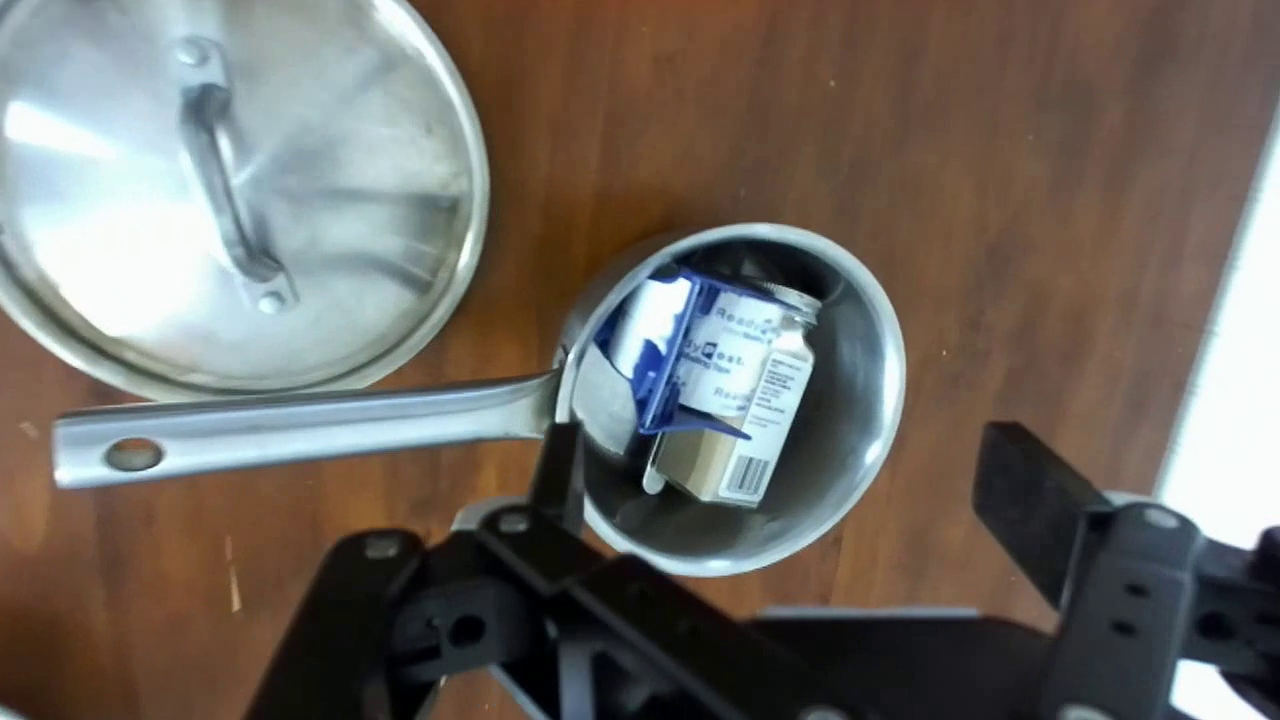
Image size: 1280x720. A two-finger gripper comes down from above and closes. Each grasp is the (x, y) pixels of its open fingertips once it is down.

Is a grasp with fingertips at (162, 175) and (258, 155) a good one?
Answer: Yes

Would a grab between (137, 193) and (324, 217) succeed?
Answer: Yes

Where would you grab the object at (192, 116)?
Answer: [[193, 228], [281, 206]]

